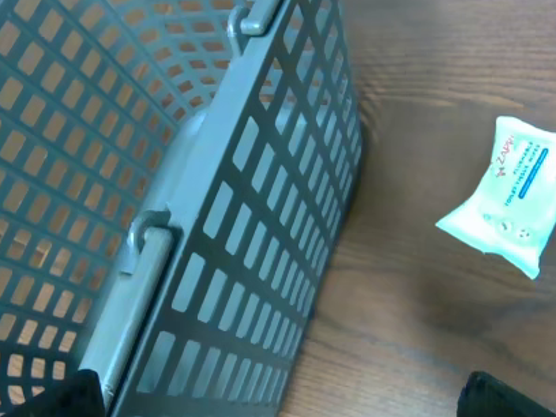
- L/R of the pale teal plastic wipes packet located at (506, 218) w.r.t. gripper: right
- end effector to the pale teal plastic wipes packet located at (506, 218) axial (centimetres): 26.4
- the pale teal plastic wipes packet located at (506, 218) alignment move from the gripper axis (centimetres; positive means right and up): (19.0, -7.3)
